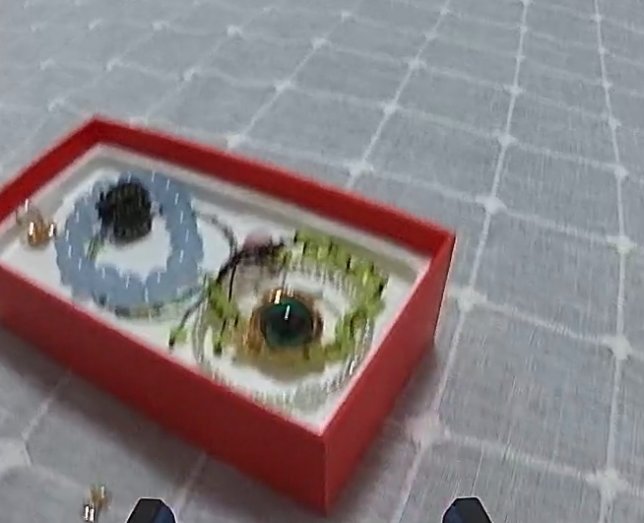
What depth does the camera see point (106,198) at? A rough figure will do.
Point (106,198) sits about 24 cm away.

What depth does the camera see point (167,49) at? A rough figure will do.
Point (167,49) sits about 44 cm away.

What depth does the camera see point (333,33) at? A rough figure will do.
Point (333,33) sits about 46 cm away.

